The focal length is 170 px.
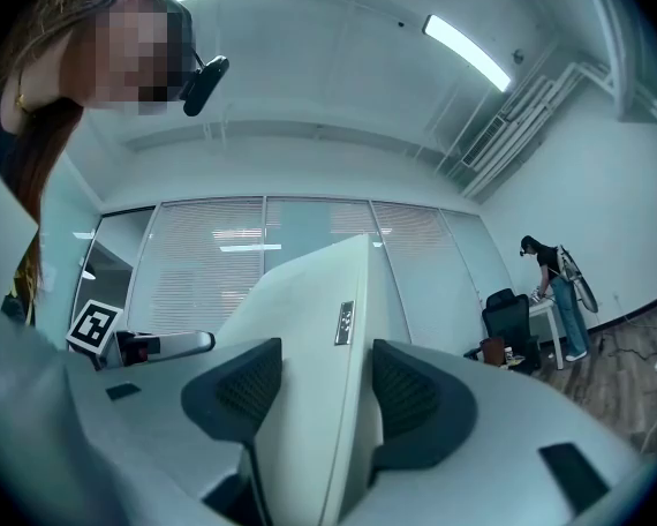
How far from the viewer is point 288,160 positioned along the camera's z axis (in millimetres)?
1860

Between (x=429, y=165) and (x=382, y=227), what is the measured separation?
6.726 ft

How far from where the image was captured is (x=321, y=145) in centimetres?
213.3

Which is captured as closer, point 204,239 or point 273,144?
point 204,239

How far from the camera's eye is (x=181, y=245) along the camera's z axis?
3.946ft

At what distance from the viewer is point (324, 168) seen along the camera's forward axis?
1.904m

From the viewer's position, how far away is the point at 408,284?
1.462m

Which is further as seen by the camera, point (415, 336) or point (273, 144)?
point (273, 144)

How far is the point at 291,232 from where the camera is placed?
4.789 ft

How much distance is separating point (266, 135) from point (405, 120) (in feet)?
6.317

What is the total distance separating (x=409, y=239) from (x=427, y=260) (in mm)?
277

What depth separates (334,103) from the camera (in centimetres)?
161.7

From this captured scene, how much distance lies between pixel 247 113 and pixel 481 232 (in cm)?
353.4

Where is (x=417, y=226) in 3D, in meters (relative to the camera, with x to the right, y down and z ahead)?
(1.012, -0.408, 1.819)

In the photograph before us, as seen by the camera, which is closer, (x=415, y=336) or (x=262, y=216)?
(x=415, y=336)

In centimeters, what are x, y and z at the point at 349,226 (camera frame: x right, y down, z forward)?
(20.3, -34.5, 161.6)

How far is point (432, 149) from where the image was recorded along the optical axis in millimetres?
2208

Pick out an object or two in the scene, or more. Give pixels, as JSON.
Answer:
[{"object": "panel", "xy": [309, 368]}, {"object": "person", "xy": [558, 290]}]
